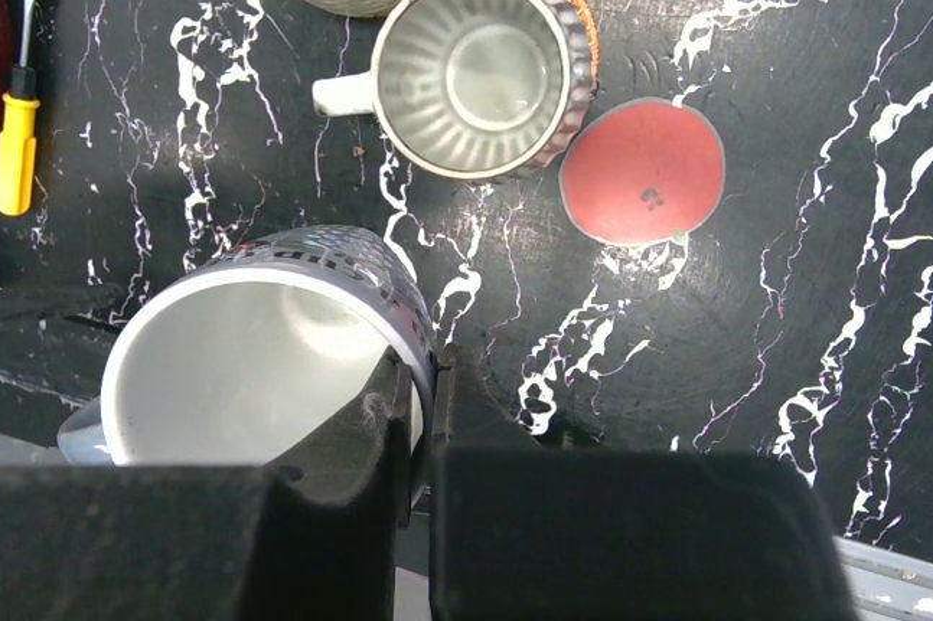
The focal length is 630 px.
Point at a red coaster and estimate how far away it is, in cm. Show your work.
Position in the image: (642, 173)
Opposite edges: (564, 199), (721, 146)
Size in the image = sqrt((721 - 564)**2 + (199 - 146)**2) = 166 px
Physical size ~ 8.8 cm
Distance = focal length * physical size / size in the image = 630 * 8.8 / 166 = 33.4 cm
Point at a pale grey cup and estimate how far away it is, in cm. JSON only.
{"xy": [476, 87], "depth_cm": 33.4}
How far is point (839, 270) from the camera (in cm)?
34.2
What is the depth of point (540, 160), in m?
0.281
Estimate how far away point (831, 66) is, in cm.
31.2
